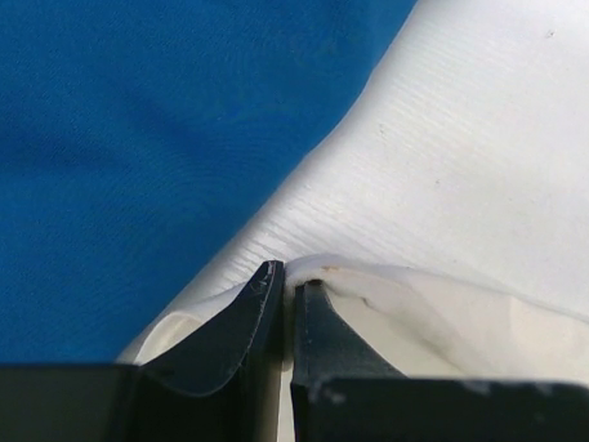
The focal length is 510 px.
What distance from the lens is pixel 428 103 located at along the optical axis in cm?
23.7

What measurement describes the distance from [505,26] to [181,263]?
18.9cm

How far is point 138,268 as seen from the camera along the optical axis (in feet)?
0.596

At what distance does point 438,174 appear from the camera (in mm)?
232

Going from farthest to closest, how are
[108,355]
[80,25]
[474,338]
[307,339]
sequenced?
[474,338]
[108,355]
[80,25]
[307,339]

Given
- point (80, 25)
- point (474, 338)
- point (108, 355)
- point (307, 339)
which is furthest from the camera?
point (474, 338)

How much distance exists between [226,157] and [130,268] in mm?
52

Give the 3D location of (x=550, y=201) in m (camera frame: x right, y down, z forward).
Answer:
(0.118, -0.009, 0.230)

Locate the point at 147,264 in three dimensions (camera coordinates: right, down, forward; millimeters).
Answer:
(-53, 16, 183)

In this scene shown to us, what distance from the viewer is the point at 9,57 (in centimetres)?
16.2

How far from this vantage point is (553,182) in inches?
9.09

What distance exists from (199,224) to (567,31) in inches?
7.83

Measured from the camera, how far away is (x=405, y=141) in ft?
0.770

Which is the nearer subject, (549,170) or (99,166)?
(99,166)

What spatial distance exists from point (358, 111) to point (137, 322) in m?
0.134

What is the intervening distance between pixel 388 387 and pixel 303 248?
0.643 ft

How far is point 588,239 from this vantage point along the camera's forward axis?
0.227m

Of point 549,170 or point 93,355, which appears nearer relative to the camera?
point 93,355

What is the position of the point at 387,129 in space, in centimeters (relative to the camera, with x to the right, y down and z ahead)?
(4.3, -4.3, 23.6)

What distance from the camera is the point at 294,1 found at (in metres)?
0.172

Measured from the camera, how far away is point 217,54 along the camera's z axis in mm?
172

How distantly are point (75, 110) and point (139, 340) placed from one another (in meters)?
0.089

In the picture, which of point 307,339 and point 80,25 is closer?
point 307,339
